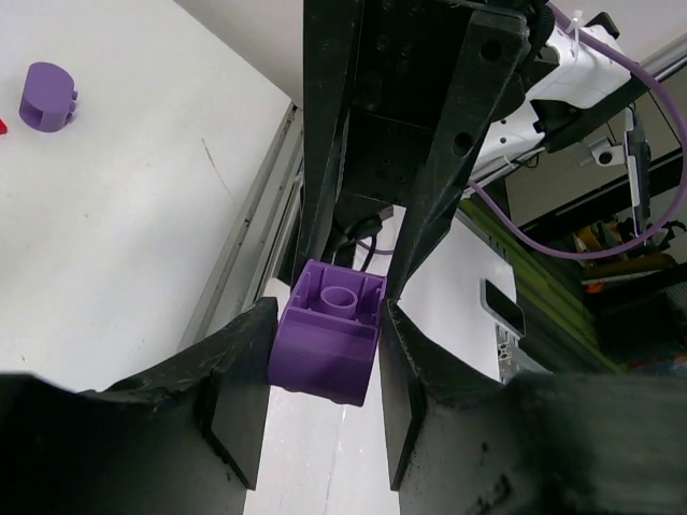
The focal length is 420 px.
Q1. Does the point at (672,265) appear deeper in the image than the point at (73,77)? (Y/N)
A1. Y

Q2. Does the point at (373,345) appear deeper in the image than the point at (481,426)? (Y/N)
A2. Y

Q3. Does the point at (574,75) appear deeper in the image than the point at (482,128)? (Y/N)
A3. Y

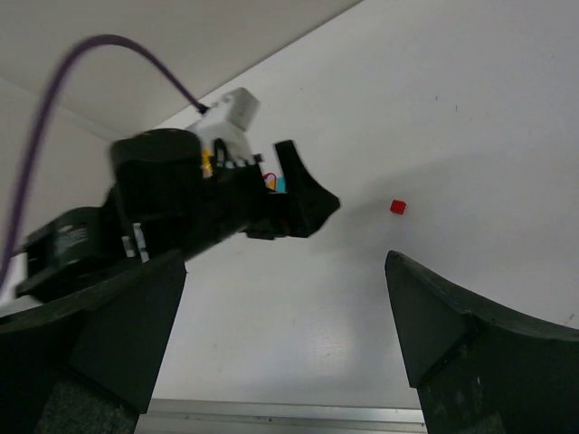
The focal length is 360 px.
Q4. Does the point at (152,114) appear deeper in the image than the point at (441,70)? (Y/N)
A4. Y

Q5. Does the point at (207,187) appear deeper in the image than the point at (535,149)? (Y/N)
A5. N

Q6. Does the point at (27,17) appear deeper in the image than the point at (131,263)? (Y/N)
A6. Y

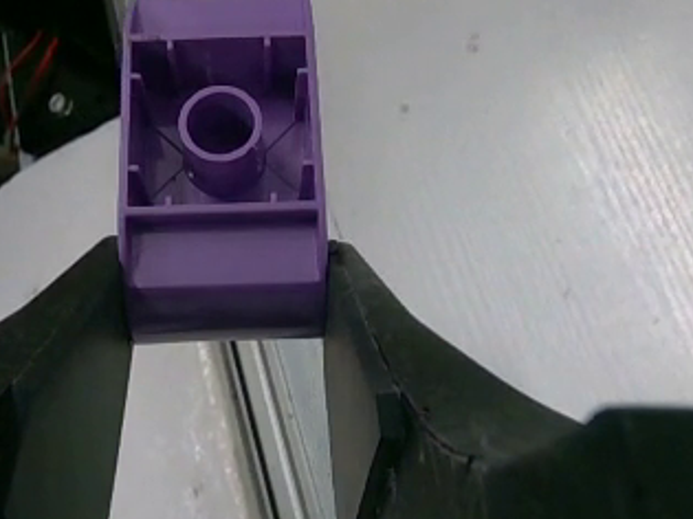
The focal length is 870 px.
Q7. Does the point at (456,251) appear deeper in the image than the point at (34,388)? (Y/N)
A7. Y

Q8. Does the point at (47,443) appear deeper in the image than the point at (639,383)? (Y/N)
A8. N

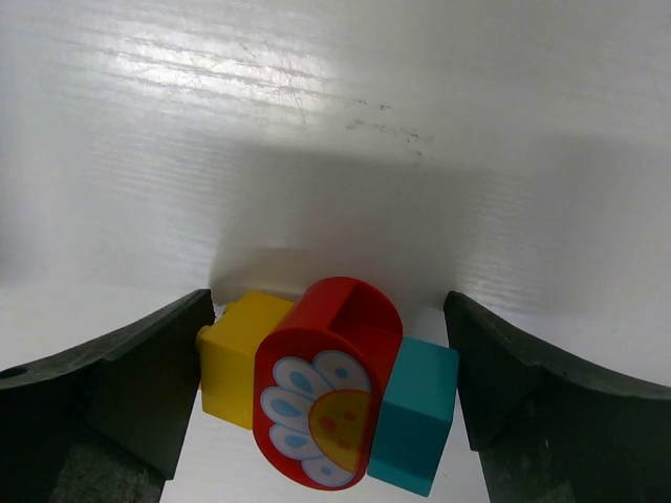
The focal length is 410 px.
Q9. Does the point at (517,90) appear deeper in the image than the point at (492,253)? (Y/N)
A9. N

